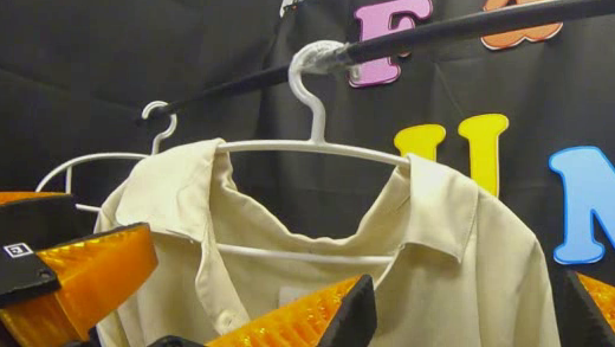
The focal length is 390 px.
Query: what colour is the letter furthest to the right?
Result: it's blue with a lighter edge.
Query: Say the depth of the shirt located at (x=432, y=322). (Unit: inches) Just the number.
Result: 10.4
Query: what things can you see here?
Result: there's a shirt on a hanger, another hanger, a dark rod, some colourful letters on a black backdrop, and orange and black gripper parts.
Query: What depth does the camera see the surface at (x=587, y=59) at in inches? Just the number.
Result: 24.8
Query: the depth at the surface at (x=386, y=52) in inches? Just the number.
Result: 10.0
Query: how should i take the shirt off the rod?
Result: lift it by the hanger's hook
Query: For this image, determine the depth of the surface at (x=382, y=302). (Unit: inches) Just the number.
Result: 10.9
